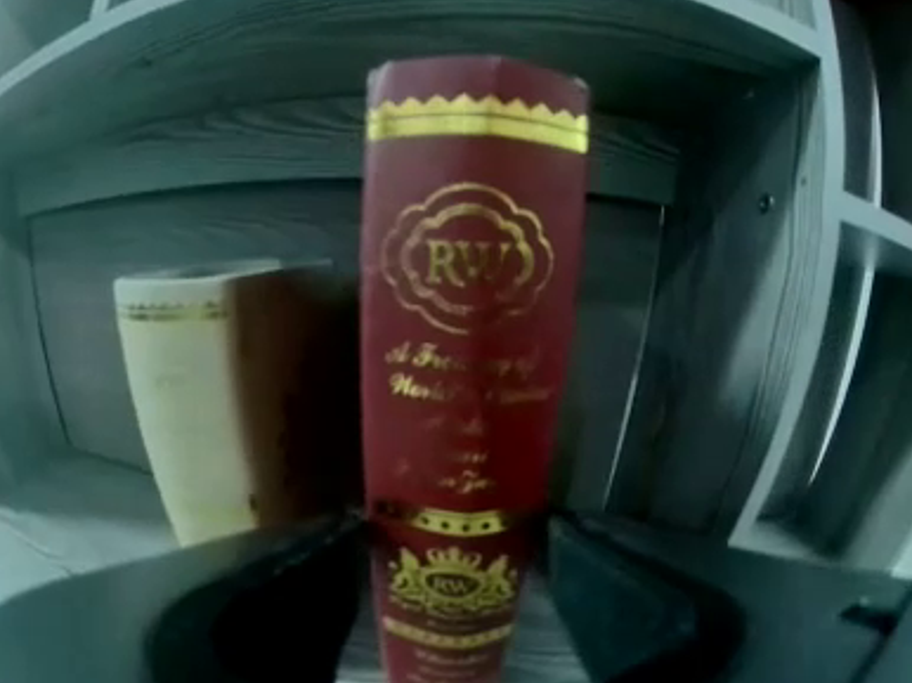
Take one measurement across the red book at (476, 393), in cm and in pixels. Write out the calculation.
Physical span ≈ 4.7 cm
Opposite edges: (362, 388), (558, 397)
Span in the image = √((558 − 362)² + (397 − 388)²) = 196 px
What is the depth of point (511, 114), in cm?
6.1
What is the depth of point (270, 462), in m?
0.136
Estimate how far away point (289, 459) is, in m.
0.158
